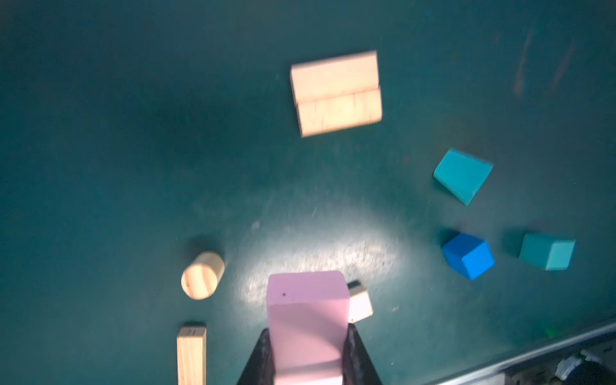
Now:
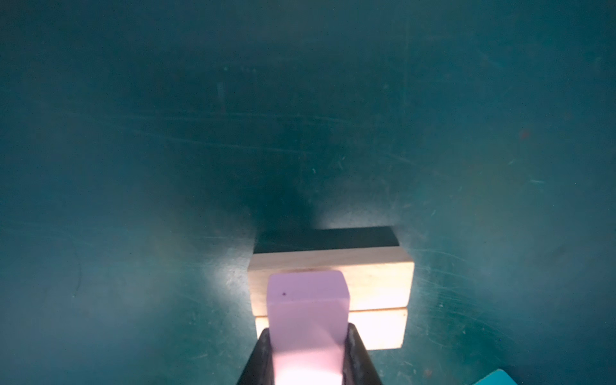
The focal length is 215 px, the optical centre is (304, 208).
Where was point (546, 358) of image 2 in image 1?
[474, 134]
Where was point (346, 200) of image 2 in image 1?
[335, 32]
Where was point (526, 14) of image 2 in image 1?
out of view
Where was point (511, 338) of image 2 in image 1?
[448, 120]
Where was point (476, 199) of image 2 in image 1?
[401, 23]
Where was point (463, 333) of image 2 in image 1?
[419, 119]
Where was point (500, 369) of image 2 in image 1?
[450, 147]
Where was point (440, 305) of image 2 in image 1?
[400, 99]
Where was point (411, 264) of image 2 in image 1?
[374, 52]
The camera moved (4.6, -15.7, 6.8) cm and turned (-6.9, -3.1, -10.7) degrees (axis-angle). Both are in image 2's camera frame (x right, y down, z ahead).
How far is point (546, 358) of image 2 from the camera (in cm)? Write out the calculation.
In image 1: (474, 134)
Lens distortion: small, but non-square pixels can throw off triangulation
Depth ≈ 14.1 cm
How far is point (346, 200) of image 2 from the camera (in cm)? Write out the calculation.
In image 1: (335, 32)
Lens distortion: small, but non-square pixels can throw off triangulation
Depth ≈ 10.2 cm
